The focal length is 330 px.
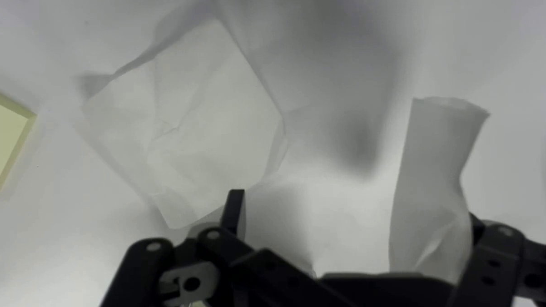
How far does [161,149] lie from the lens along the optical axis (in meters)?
0.26

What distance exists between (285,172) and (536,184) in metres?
0.22

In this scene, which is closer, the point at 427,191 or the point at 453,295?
the point at 453,295

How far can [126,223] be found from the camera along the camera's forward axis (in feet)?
0.93

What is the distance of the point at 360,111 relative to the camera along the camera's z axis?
253 millimetres

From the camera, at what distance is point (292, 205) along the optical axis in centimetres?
28.5

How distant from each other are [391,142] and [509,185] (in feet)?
0.39

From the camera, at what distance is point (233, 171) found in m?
0.27

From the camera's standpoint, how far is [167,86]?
0.24m

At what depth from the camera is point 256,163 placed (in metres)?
0.27

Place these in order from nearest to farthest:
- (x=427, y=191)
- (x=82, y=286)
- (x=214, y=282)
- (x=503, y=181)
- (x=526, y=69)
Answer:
(x=214, y=282), (x=427, y=191), (x=526, y=69), (x=503, y=181), (x=82, y=286)

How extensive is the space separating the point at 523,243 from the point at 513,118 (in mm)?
193

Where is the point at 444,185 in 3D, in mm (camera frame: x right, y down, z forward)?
(75, 14, 144)

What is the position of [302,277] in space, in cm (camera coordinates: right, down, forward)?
(0.8, 3.3, 8.7)

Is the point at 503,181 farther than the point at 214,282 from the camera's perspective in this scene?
Yes

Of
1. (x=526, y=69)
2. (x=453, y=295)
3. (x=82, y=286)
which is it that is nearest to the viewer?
(x=453, y=295)

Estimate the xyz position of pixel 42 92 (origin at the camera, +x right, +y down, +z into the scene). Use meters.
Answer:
(-0.162, -0.043, 0.236)

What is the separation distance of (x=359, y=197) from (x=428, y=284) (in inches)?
7.70

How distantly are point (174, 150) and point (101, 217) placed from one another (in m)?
0.09

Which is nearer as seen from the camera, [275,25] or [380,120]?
[275,25]

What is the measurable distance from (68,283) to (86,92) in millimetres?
188

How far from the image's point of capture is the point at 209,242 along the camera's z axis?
0.11 m

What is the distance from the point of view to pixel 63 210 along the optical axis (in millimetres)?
276
